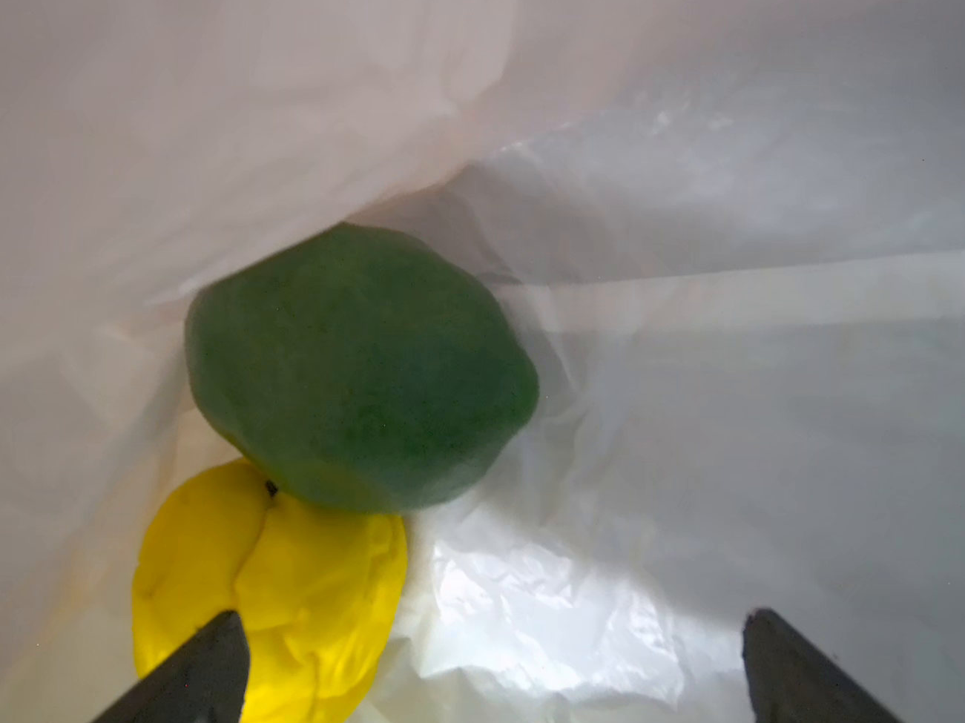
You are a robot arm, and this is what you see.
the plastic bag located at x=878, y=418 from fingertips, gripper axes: 8.5 cm to the right, 2.6 cm up and 3.2 cm forward
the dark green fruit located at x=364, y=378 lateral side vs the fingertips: left
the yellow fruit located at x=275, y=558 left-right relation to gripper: left
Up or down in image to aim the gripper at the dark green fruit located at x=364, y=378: up
